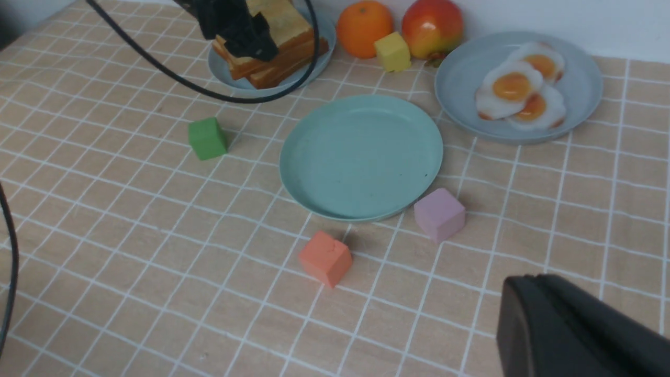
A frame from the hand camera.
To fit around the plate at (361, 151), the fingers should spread 18.6 centimeters.
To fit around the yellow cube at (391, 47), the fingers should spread 4.0 centimeters.
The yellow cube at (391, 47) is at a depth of 60.6 centimeters.
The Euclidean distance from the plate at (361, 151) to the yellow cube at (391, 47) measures 15.0 centimeters.
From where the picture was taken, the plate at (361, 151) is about 55.6 centimeters away.
